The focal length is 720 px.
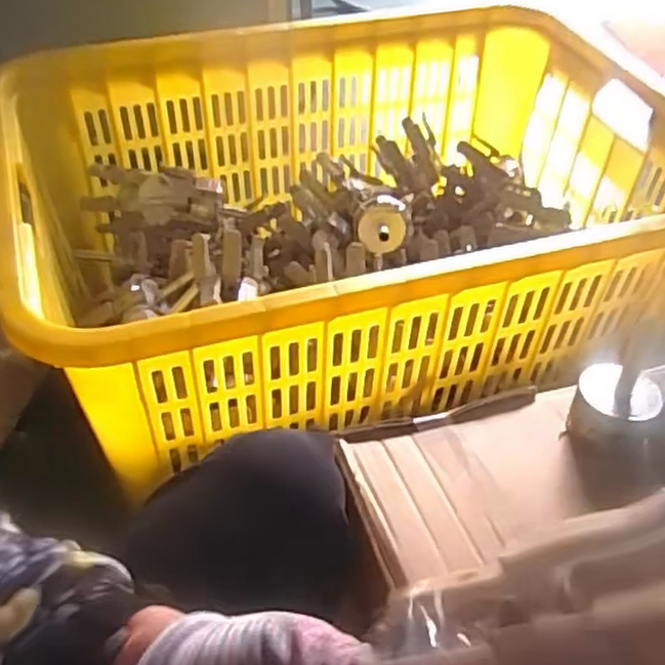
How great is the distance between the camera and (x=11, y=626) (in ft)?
0.95

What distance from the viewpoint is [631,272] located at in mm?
800

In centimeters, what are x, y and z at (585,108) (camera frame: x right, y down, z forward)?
(36.3, -31.7, 108.5)

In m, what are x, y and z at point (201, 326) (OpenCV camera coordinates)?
(-0.110, -0.004, 0.607)

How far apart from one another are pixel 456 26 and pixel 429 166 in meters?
0.20

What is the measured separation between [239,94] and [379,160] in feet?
0.80

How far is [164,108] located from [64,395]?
43.4cm

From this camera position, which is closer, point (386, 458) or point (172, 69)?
point (386, 458)

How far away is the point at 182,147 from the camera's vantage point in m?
1.07

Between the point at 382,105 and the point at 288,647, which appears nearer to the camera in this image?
the point at 288,647

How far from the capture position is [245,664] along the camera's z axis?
25.5 centimetres

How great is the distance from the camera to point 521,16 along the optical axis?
44.33 inches

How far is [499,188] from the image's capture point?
111.6cm

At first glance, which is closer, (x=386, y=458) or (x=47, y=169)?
(x=386, y=458)

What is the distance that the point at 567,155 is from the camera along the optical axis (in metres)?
1.12

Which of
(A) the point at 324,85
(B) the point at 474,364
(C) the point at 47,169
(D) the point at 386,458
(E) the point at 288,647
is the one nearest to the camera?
(E) the point at 288,647

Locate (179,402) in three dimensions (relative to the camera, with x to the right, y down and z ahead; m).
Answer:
(-0.149, 0.069, 0.697)

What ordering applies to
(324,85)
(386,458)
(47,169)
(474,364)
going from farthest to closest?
1. (324,85)
2. (47,169)
3. (474,364)
4. (386,458)

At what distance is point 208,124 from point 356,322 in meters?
0.51

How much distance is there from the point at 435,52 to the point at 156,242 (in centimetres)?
50.9

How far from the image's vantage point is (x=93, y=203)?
0.98 m

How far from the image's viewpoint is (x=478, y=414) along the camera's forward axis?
0.58 meters

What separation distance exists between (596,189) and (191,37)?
59.0 cm
